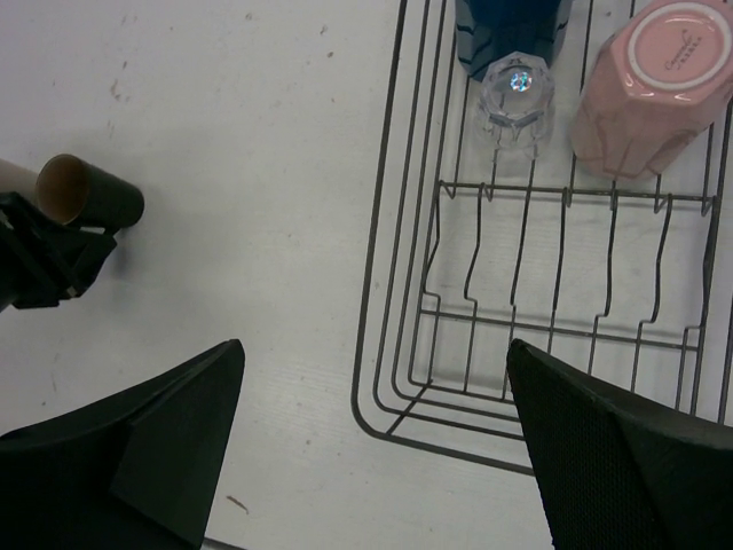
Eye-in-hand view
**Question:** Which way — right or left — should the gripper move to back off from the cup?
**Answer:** Right.

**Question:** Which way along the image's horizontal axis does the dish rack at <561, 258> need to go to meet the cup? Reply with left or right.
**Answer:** Left.

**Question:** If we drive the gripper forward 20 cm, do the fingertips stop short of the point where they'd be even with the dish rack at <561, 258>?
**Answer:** No.

